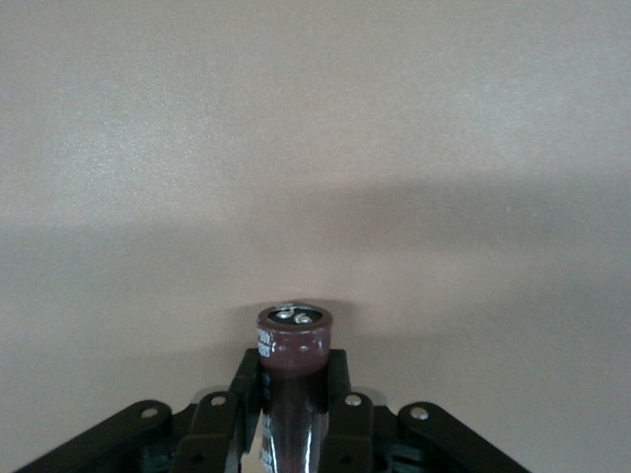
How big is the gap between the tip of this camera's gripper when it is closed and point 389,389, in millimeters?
48

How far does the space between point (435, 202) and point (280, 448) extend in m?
0.118

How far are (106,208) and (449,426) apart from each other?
157mm

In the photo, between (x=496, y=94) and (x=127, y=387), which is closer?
(x=496, y=94)

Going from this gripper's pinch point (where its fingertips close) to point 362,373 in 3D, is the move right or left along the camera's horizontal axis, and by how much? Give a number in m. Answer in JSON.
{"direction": "right", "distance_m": 0.031}

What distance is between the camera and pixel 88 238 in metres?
0.169

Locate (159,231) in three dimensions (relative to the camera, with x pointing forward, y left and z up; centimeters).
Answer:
(16.8, 7.0, 0.4)

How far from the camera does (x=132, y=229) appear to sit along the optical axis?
0.168 metres

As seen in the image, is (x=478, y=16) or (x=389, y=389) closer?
(x=478, y=16)

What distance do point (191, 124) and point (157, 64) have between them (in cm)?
2.8

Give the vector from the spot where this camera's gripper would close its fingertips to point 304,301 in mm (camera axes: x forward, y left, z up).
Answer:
(9, -4, 35)

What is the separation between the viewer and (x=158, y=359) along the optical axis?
178 millimetres

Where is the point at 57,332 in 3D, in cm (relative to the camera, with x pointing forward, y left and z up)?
(17.6, 12.1, -4.3)

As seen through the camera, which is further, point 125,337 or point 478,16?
point 125,337

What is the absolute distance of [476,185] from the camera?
166 mm

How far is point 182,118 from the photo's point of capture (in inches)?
6.32

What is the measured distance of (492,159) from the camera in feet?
0.538

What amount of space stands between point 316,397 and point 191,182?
10.2 cm

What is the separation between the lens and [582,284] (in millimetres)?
173

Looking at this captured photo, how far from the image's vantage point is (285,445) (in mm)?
143

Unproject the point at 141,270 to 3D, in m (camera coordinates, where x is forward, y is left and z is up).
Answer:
(0.171, 0.080, -0.013)

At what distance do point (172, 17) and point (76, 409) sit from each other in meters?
0.183

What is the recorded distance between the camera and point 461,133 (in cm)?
16.2

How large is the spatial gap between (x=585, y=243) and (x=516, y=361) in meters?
0.062

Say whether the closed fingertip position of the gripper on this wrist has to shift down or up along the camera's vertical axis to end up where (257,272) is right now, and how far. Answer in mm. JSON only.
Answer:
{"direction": "up", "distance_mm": 48}
